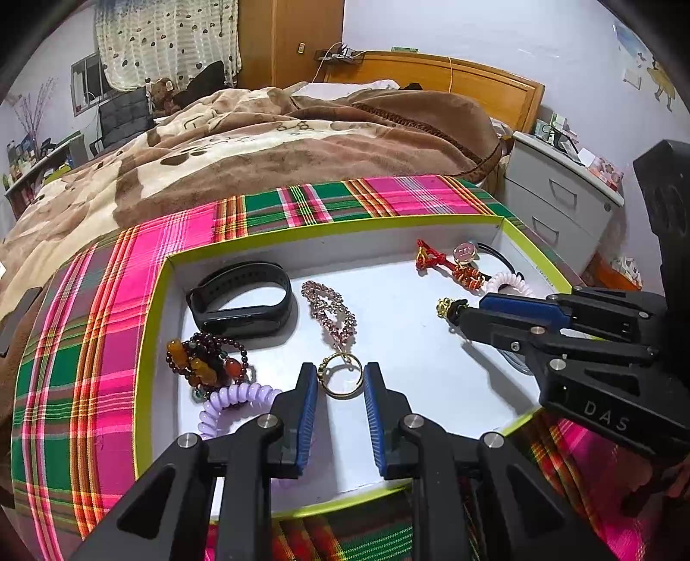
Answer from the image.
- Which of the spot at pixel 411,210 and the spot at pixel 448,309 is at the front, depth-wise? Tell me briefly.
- The spot at pixel 448,309.
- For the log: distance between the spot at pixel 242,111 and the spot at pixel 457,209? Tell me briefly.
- ~0.987 metres
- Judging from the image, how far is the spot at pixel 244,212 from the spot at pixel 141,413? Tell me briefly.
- Estimated: 0.208 metres.
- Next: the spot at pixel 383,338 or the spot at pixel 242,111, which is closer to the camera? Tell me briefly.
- The spot at pixel 383,338 sits closer.
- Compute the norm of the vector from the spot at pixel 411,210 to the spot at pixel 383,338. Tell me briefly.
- Best guess: 0.166 metres.
